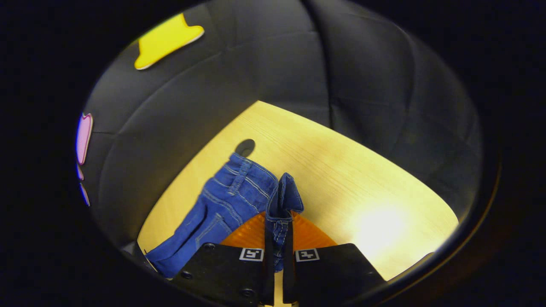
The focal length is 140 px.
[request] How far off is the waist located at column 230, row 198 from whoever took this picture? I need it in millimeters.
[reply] 201 mm
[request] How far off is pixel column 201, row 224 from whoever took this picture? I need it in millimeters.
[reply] 182 mm
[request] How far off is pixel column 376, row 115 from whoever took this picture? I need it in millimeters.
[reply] 302 mm
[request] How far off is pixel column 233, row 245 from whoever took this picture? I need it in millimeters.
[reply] 68 mm
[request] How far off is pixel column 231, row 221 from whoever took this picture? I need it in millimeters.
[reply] 180 mm
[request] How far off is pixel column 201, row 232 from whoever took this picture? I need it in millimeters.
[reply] 173 mm
